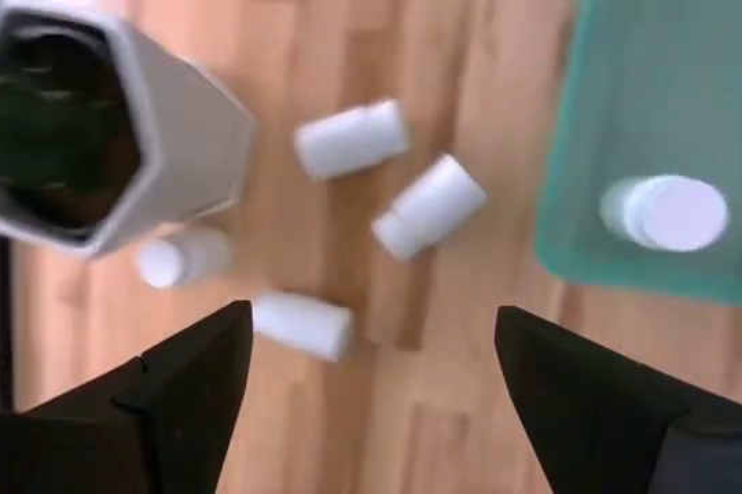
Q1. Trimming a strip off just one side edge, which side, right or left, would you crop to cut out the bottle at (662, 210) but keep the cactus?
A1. right

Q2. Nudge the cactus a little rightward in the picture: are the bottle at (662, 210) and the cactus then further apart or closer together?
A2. closer together

